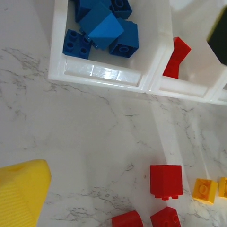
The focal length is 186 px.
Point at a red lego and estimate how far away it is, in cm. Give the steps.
Location: (166, 180)
Edge pixels: (166, 164), (166, 200)
Size in pixels = 200 - 164 = 36 px
Actual size ~ 4.3 cm
Depth = focal length * actual size / size in pixels = 186 * 4.3 / 36 = 22.2 cm
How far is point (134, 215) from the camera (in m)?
0.223
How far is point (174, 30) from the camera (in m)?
0.348
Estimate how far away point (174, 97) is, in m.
0.278
